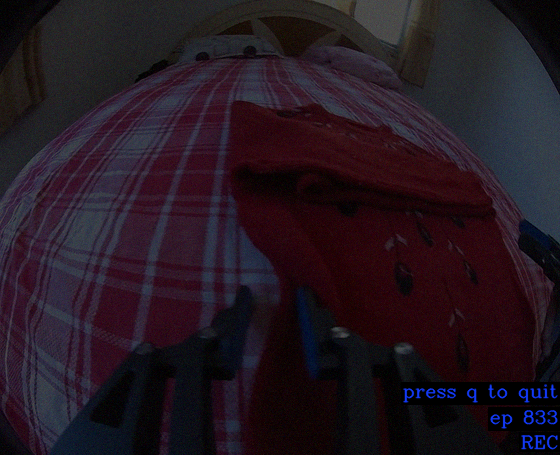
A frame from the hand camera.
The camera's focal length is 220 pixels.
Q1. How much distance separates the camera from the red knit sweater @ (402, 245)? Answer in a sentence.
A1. I'd say 15.6 cm.

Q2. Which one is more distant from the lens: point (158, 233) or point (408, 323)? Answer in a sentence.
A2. Point (158, 233) is deeper.

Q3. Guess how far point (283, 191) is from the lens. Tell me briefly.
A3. 16.9 cm.

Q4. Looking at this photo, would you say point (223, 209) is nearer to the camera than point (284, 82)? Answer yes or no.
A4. Yes.

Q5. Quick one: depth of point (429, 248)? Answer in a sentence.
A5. Its depth is about 15.9 cm.

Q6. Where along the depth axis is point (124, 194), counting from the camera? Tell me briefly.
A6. Depth: 16.7 cm.

